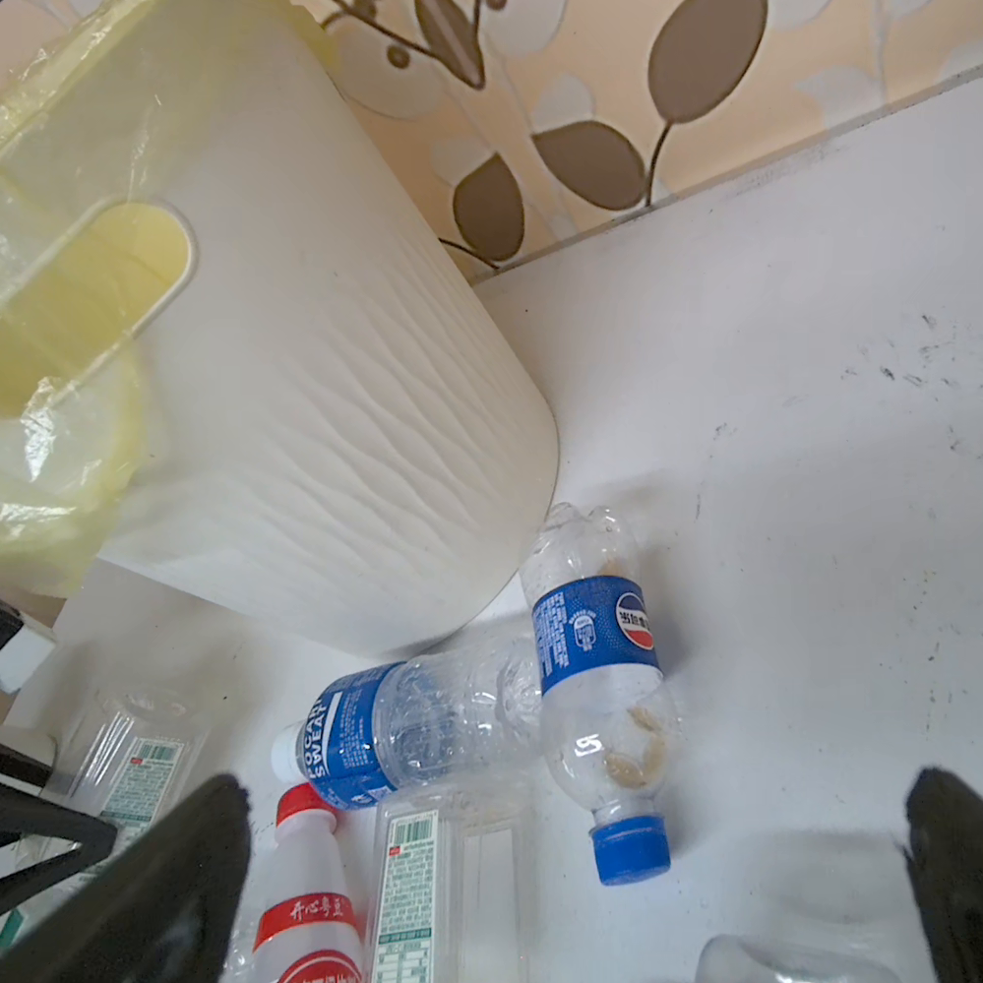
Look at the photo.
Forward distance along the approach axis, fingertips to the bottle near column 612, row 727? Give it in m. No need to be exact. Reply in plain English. In the pointing direction, the distance still to close between the jaws and the bottle near column 612, row 727 is 0.14 metres.
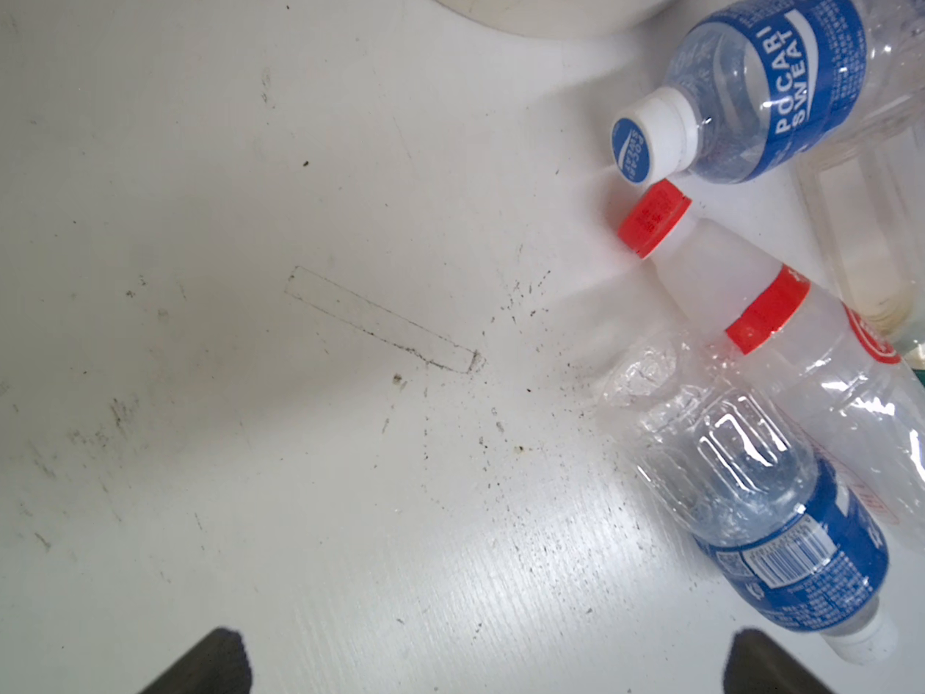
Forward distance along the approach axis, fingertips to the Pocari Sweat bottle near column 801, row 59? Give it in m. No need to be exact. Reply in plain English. In the pointing direction, the distance still to close between the jaws and the Pocari Sweat bottle near column 801, row 59 is 0.14 metres.
